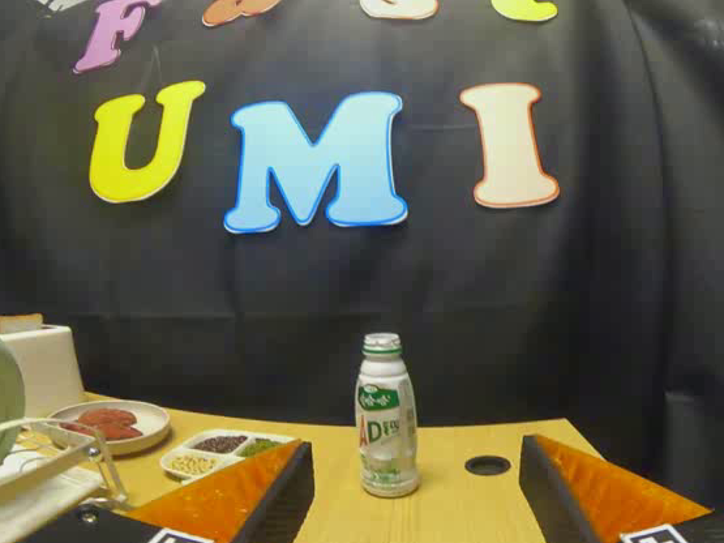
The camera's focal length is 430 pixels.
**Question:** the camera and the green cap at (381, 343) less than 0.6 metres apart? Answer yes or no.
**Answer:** yes

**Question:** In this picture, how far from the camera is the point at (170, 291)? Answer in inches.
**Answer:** 30.5 inches

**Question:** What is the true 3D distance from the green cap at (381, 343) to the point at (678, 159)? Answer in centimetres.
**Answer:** 65.4 centimetres

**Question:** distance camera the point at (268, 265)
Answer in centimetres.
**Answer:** 75.4 centimetres

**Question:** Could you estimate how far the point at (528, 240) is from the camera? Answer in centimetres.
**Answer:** 69.6 centimetres

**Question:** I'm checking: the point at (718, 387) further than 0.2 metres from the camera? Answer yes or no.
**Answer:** yes

